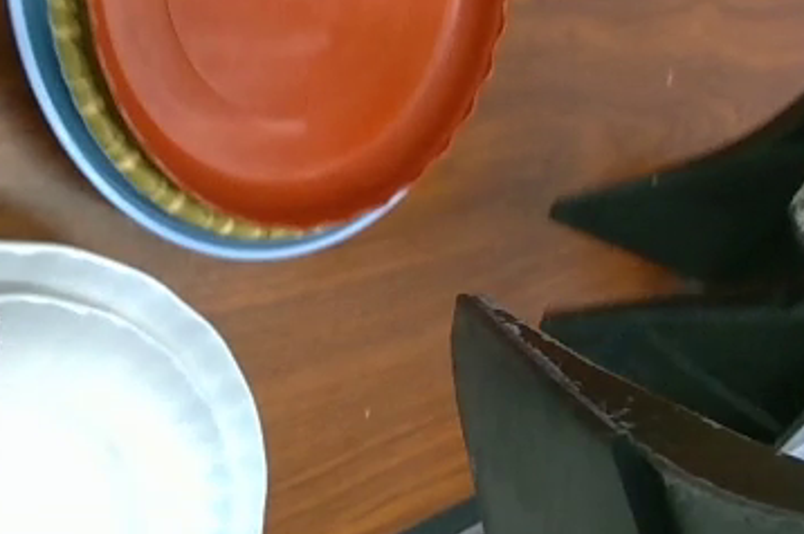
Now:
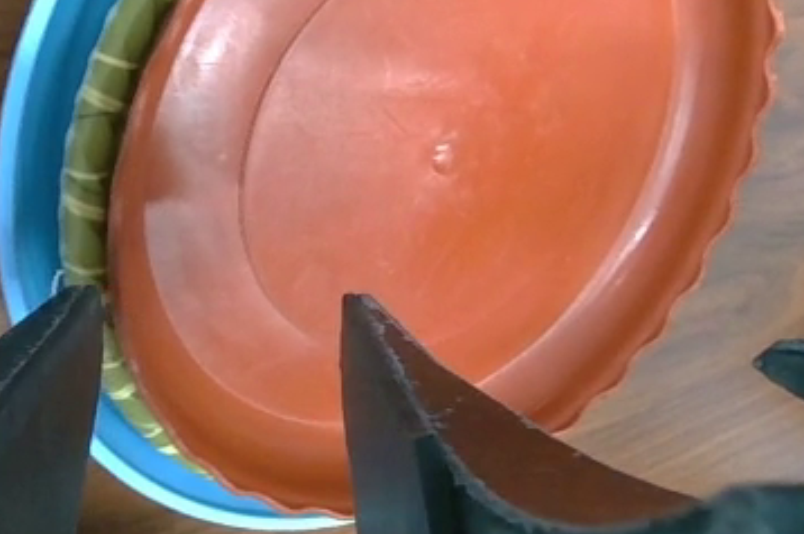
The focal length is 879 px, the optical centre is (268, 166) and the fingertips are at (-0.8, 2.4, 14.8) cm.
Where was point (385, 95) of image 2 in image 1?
out of view
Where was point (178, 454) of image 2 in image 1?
[133, 162]
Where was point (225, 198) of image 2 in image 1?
out of view
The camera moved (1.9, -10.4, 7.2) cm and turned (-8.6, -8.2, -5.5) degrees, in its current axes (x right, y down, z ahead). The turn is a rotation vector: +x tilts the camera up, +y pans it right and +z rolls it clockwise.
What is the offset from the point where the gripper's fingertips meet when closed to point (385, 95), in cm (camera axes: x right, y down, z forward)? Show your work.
In image 1: out of view, so can't triangulate
Depth by eye ≈ 18.8 cm
Right of the camera = (x - centre x) · depth / focal length = (385 - 268) · 18.8 / 879 = 2.5 cm
Down from the camera = (y - centre y) · depth / focal length = (95 - 166) · 18.8 / 879 = -1.5 cm
Offset = (right, down, depth) - fingertips = (2.5, -1.5, 18.8) - (-0.8, 2.4, 14.8) = (3.3, -3.9, 4.0) cm
Between the fingers? no
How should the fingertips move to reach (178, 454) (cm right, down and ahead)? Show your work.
In image 1: (133, 162)
Lens distortion: small
With the camera's turn undone = (133, 162) rotated by (8.6, 8.2, 5.5) degrees = (266, 23)
Parallax in y = 23 - 454 = -431 px
Pixels from centre = 23 - 166 = -143 px
Depth = (focal length · move down - pixels from centre · move ahead) / parallax = (879 · (-10.4) - (-143) · 7.2) / (-431) = (-9141.6 - (-1029.6)) / (-431) = -8112 / (-431) = 18.8 cm
Right of the camera = (x - centre x) · depth / focal length = (178 - 268) · 18.8 / 879 = -1.9 cm
Down from the camera = (y - centre y) · depth / focal length = (454 - 166) · 18.8 / 879 = 6.2 cm
Offset = (right, down, depth) - fingertips = (-1.9, 6.2, 18.8) - (-0.8, 2.4, 14.8) = (-1.1, 3.8, 4.0) cm
Between the fingers? no
